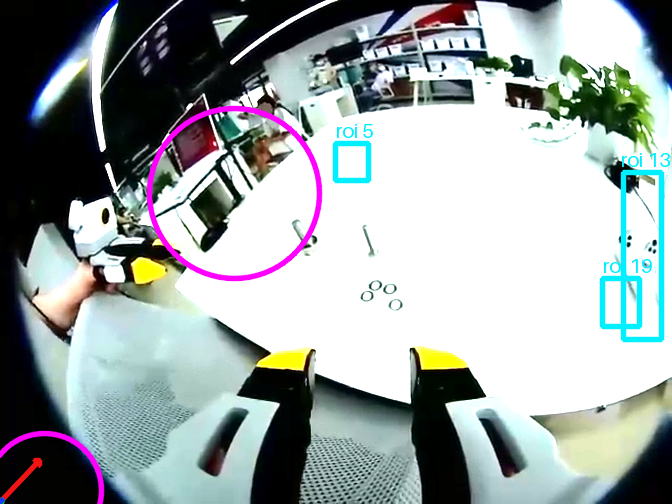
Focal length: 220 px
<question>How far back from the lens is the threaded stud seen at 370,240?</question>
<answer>Approx. 32.2 cm.</answer>
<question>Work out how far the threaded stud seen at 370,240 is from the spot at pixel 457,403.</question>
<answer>Approx. 27.6 cm.</answer>
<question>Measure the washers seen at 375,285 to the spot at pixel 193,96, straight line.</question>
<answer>Approx. 563.8 cm.</answer>
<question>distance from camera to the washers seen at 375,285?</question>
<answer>Approx. 31.0 cm.</answer>
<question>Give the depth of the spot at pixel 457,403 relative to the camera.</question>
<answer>Approx. 5.3 cm.</answer>
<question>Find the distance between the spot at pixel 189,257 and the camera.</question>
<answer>Approx. 187.0 cm.</answer>
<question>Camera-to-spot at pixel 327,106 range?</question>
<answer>Approx. 307.3 cm.</answer>
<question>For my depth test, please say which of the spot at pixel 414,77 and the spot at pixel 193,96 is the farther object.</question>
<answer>The spot at pixel 193,96.</answer>
